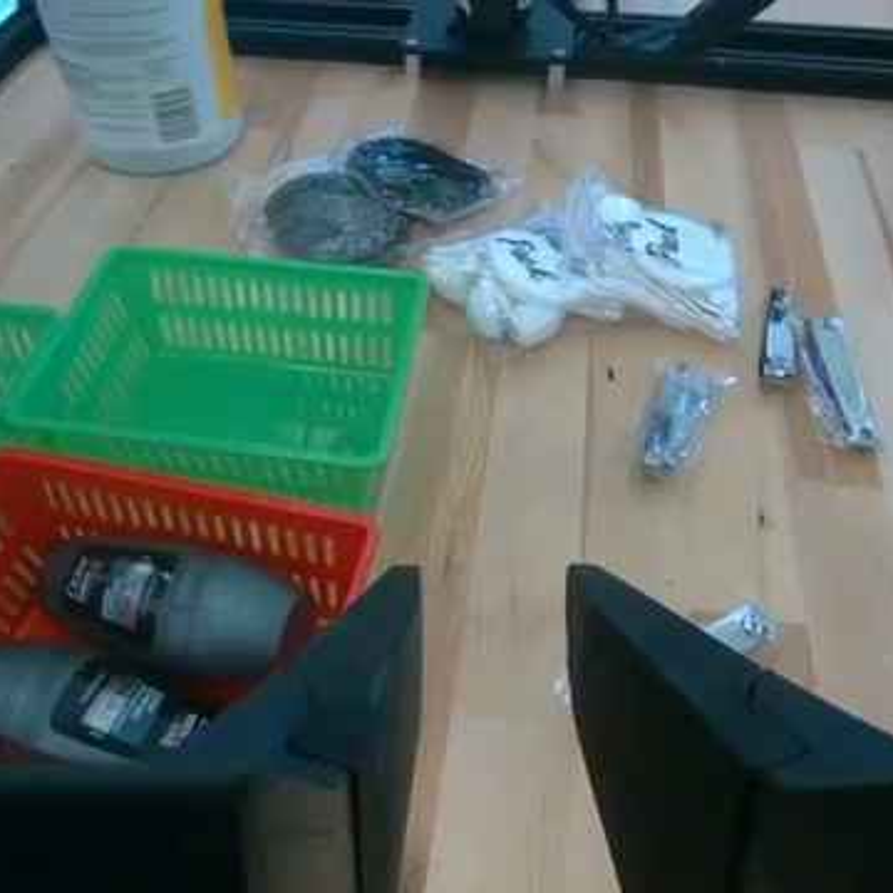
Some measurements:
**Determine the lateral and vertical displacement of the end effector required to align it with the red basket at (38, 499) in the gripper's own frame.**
left: 16.1 cm / down: 6.6 cm

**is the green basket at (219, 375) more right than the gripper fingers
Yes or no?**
no

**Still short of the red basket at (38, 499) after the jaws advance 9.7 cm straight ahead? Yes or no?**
yes

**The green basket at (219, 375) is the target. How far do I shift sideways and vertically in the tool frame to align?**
left: 11.7 cm / down: 4.4 cm

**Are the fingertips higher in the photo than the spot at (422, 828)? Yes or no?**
yes

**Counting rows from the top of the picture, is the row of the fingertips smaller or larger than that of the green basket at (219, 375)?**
larger

